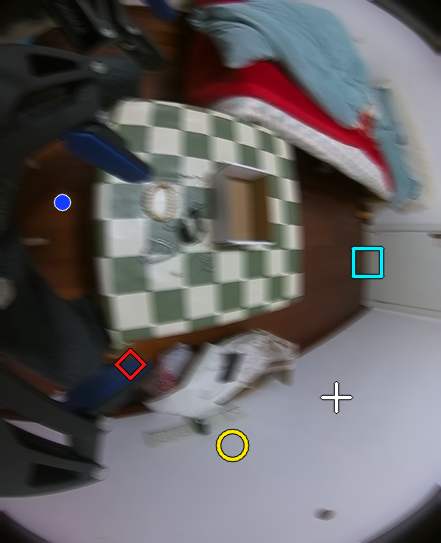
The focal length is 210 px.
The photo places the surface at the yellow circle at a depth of 61 cm.
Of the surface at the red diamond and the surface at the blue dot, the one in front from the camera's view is the surface at the red diamond.
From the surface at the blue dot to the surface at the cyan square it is 273 cm.
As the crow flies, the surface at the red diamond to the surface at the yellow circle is 83 cm.
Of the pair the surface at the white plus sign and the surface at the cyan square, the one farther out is the surface at the cyan square.
